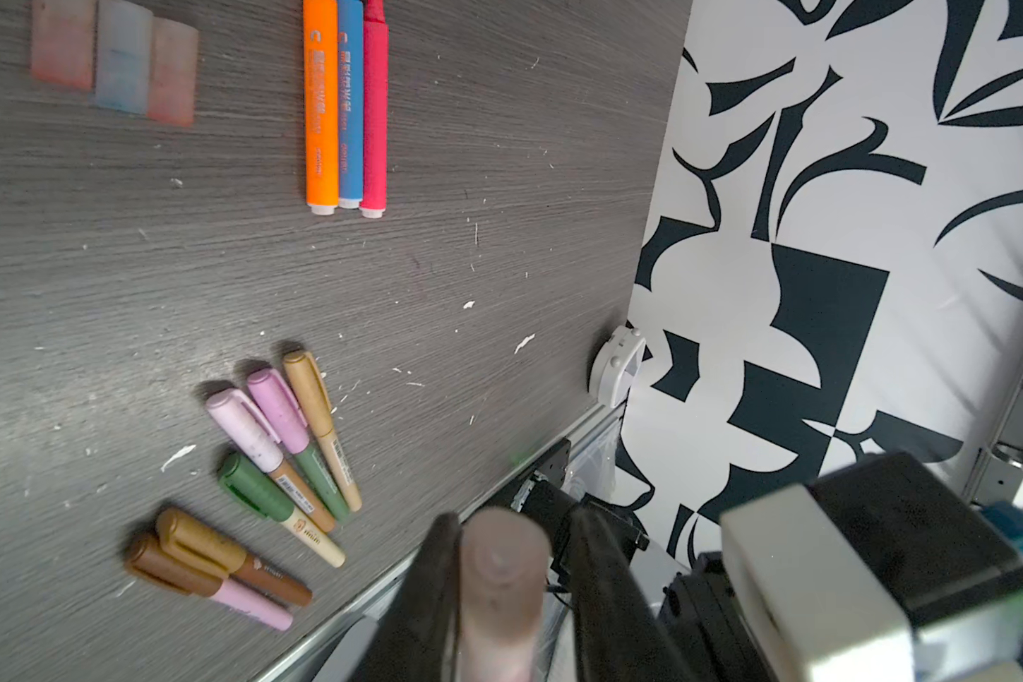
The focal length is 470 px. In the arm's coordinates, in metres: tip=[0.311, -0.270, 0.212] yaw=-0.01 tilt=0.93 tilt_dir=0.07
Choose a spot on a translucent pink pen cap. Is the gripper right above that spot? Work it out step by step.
Translucent pink pen cap: pixel (269, 387)
Spot straight below the gripper: (134, 284)
Gap right in the image ≈ 0.040 m
Gap up in the image ≈ -0.068 m
Image right, in the arm's axes = (cos(yaw), sin(yaw)) = (cos(-0.01), sin(-0.01)) = (1.000, -0.010)
Image up, in the arm's axes = (-sin(yaw), cos(yaw)) = (0.010, 1.000)
Move = gap right * image right + gap up * image up = 0.040 * (1.000, -0.010) + (-0.068) * (0.010, 1.000) = (0.039, -0.068) m
New position = tip + move = (0.311, -0.270) + (0.039, -0.068) = (0.350, -0.338) m
Length of the move = sqrt(0.039^2 + (-0.068)^2) = 0.078 m
Lined up (within 0.02 m)? 0.078 >= 0.02, so no
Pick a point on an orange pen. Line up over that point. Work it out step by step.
Orange pen: pixel (321, 5)
Spot straight below the gripper: (134, 284)
Gap right in the image ≈ 0.097 m
Gap up in the image ≈ 0.105 m
Image right, in the arm's axes = (cos(yaw), sin(yaw)) = (cos(-0.01), sin(-0.01)) = (1.000, -0.010)
Image up, in the arm's axes = (-sin(yaw), cos(yaw)) = (0.010, 1.000)
Move = gap right * image right + gap up * image up = 0.097 * (1.000, -0.010) + 0.105 * (0.010, 1.000) = (0.098, 0.104) m
New position = tip + move = (0.311, -0.270) + (0.098, 0.104) = (0.409, -0.166) m
Length of the move = sqrt(0.098^2 + 0.104^2) = 0.143 m
Lined up before the move (within 0.02 m)? 0.143 >= 0.02, so no
